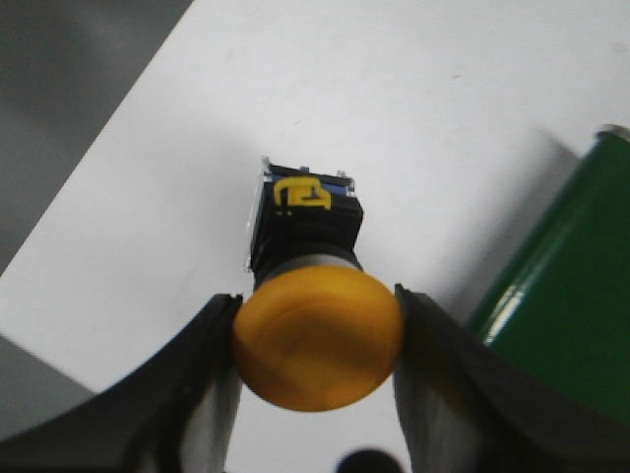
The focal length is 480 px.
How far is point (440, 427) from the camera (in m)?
0.08
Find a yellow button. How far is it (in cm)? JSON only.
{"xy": [318, 334], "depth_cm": 10.2}
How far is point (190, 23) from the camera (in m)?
0.29
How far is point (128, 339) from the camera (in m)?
0.31
